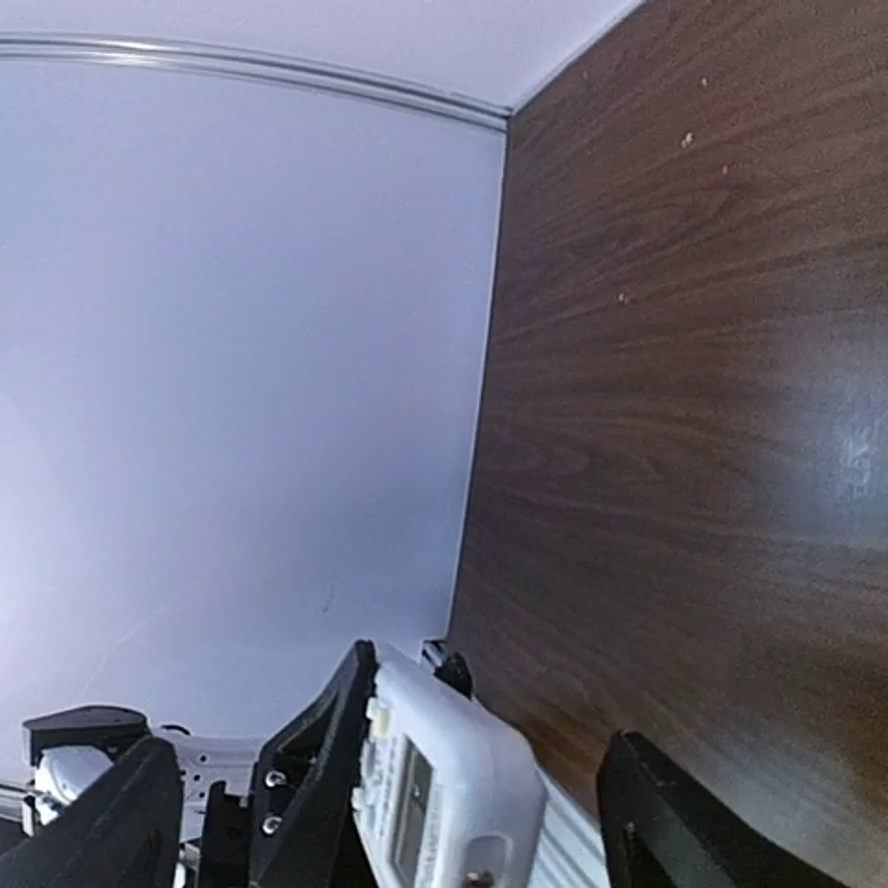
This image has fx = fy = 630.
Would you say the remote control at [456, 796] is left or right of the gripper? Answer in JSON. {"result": "right"}
